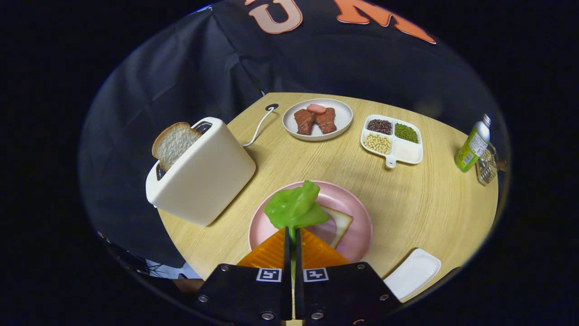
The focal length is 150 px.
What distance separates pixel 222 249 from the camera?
0.811 ft

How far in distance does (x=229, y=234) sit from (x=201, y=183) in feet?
0.458

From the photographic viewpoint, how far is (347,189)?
10.74 inches

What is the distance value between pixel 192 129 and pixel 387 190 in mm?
389

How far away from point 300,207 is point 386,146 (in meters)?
0.272

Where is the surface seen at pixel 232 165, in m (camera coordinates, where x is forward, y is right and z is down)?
(0.275, -0.121, -0.008)

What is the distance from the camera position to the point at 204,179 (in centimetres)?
23.0

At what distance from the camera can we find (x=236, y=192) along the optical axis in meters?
0.311

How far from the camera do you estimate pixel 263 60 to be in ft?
2.261

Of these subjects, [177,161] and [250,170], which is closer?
[177,161]

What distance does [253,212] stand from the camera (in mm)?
291

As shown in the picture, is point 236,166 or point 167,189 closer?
point 167,189

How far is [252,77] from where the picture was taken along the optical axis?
77.8 cm

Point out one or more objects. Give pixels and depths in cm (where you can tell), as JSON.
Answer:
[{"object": "glass jar", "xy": [487, 166]}, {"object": "leafy greens", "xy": [294, 207], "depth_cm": 14.7}, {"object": "pink plate", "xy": [357, 217], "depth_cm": 21.4}, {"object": "round wooden table", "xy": [429, 203]}, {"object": "white tray", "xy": [412, 273]}, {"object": "white toaster", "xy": [206, 174], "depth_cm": 22.9}]

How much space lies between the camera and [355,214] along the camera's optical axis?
21.9 cm

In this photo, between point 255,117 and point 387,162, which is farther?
point 255,117

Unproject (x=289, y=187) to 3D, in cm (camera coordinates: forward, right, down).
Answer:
(27.5, -0.9, 4.0)

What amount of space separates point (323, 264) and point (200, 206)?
262mm
